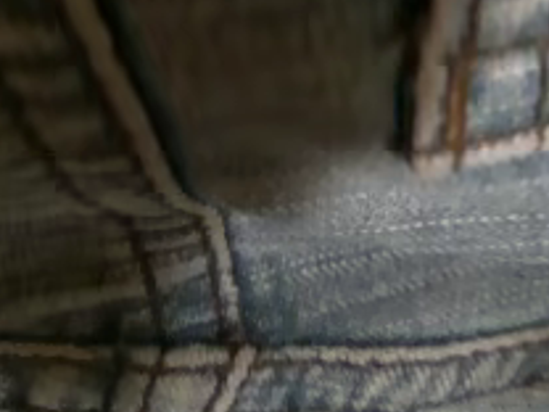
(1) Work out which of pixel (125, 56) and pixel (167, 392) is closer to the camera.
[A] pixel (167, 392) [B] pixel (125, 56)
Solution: [B]
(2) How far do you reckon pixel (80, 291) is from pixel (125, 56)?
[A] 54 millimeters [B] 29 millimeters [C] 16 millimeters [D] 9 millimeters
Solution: [B]
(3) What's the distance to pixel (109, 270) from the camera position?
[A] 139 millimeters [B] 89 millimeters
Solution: [B]
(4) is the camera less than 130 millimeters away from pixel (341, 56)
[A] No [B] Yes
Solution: [B]
